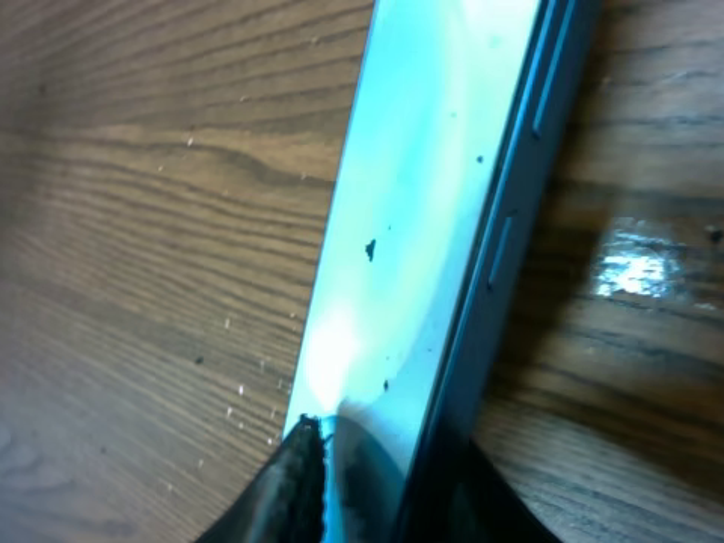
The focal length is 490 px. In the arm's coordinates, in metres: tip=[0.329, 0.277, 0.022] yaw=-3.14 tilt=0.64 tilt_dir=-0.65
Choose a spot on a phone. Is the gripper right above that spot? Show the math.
Phone: pixel (472, 61)
Spot straight below the gripper: (391, 448)
Gap right in the image ≈ 0.017 m
Gap up in the image ≈ 0.069 m
Image right, in the arm's axes = (cos(yaw), sin(yaw)) = (cos(-3.14), sin(-3.14)) = (-1.000, -0.002)
Image up, in the arm's axes = (-sin(yaw), cos(yaw)) = (0.002, -1.000)
Move = gap right * image right + gap up * image up = 0.017 * (-1.000, -0.002) + 0.069 * (0.002, -1.000) = (-0.017, -0.069) m
Target = tip + move = (0.329, 0.277) + (-0.017, -0.069) = (0.312, 0.208) m
Distance to move = sqrt((-0.017)^2 + (-0.069)^2) = 0.071 m
Lined up (within 0.02 m)? 0.071 >= 0.02, so no
